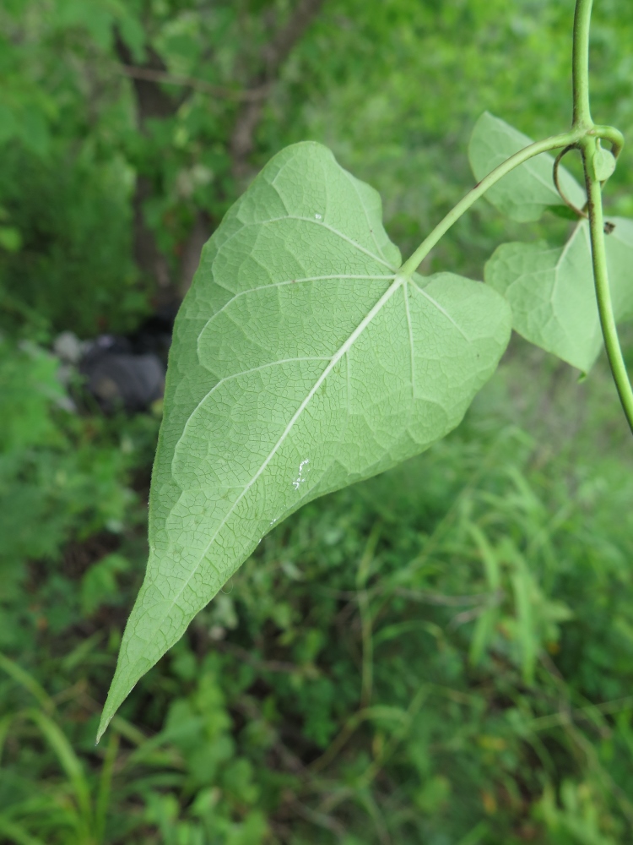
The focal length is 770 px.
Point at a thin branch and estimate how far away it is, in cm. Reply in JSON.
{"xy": [192, 83], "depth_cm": 248.4}
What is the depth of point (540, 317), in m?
0.486
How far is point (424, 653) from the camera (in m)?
1.769
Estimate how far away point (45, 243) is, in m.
3.614
